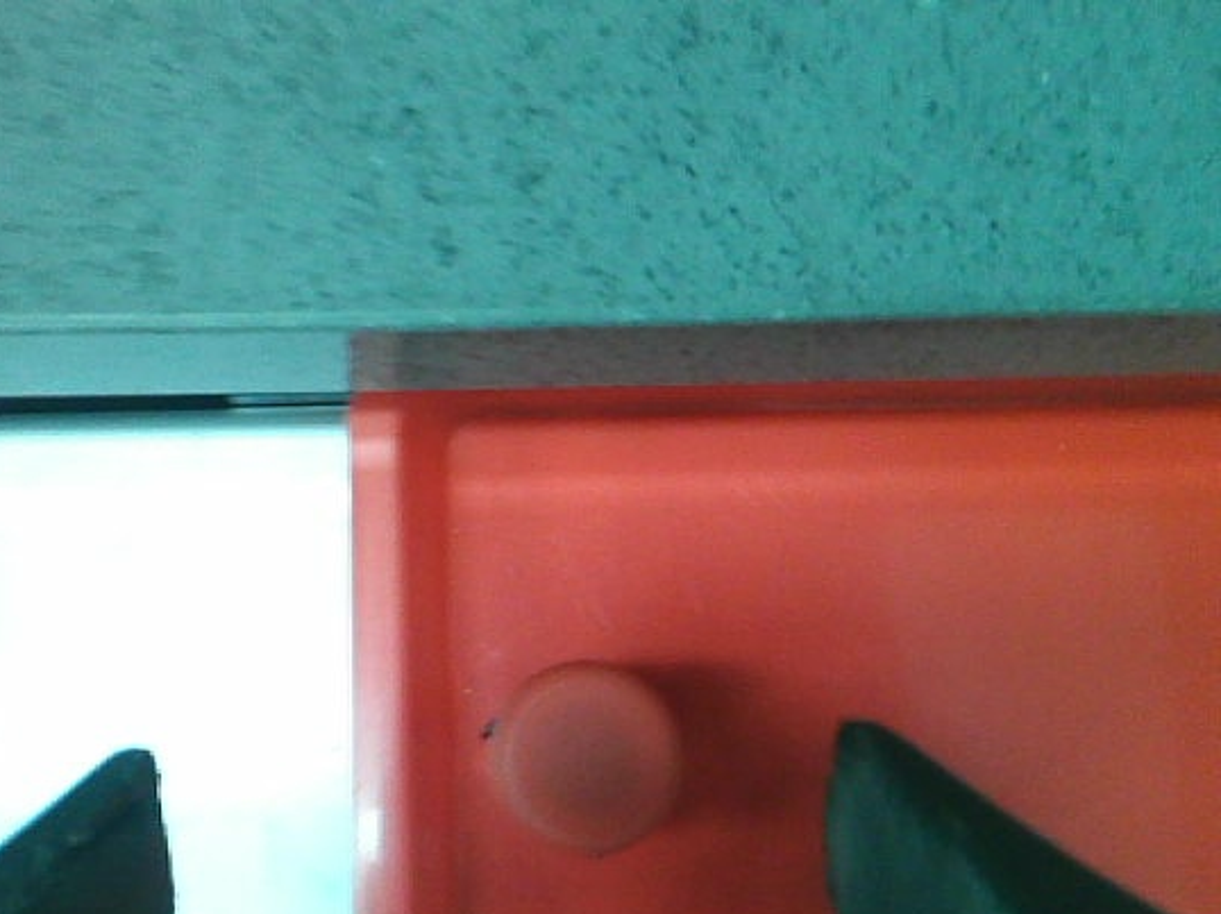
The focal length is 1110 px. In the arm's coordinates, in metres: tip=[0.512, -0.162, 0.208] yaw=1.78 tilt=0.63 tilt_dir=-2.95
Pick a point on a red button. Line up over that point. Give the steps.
Red button: at (591, 756)
Where the gripper would land: (504, 827)
Error right in the picture ≈ 0.017 m
Error up in the picture ≈ 0.013 m
Picture right, in the arm's axes = (cos(yaw), sin(yaw)) = (cos(1.78), sin(1.78)) = (-0.208, 0.978)
Picture up, in the arm's axes = (-sin(yaw), cos(yaw)) = (-0.978, -0.208)
Move = error right × picture right + error up × picture up = 0.017 × (-0.208, 0.978) + 0.013 × (-0.978, -0.208) = (-0.016, 0.014) m
New position = tip + move = (0.512, -0.162) + (-0.016, 0.014) = (0.496, -0.148) m
Distance to move = √((-0.016)² + 0.014²) = 0.021 m
Lined up before the move (within 0.02 m)? 0.021 ≥ 0.02, so no
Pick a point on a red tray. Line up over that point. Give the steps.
Red tray: at (398, 683)
Where the gripper would land: (504, 827)
Error right in the picture ≈ -0.024 m
Error up in the picture ≈ 0.032 m
Picture right, in the arm's axes = (cos(yaw), sin(yaw)) = (cos(1.78), sin(1.78)) = (-0.208, 0.978)
Picture up, in the arm's axes = (-sin(yaw), cos(yaw)) = (-0.978, -0.208)
Move = error right × picture right + error up × picture up = -0.024 × (-0.208, 0.978) + 0.032 × (-0.978, -0.208) = (-0.026, -0.030) m
New position = tip + move = (0.512, -0.162) + (-0.026, -0.030) = (0.486, -0.192) m
Distance to move = √((-0.026)² + (-0.030)²) = 0.040 m
Lined up before the move (within 0.02 m)? 0.040 ≥ 0.02, so no
